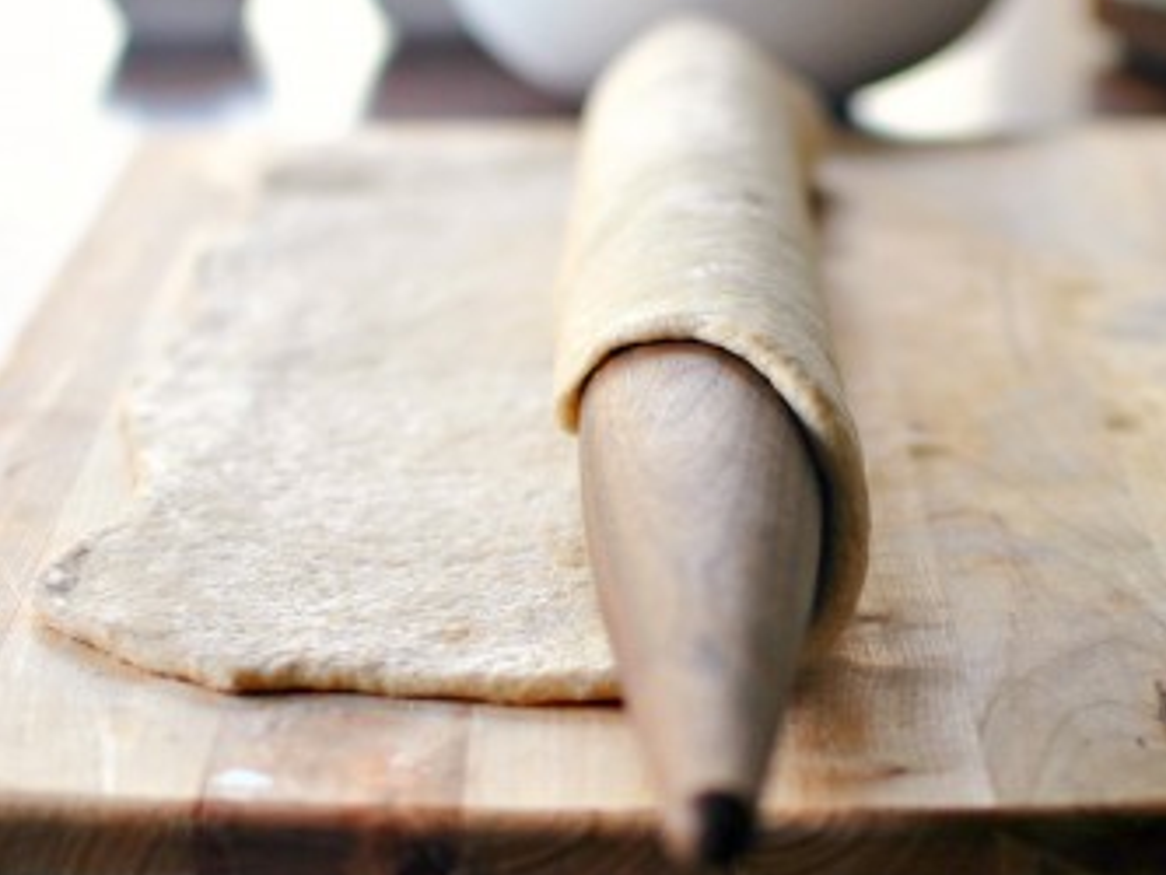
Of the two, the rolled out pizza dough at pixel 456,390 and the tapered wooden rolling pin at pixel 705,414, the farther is the rolled out pizza dough.
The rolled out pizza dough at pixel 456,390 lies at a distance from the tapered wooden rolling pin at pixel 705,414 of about 16.5 cm.
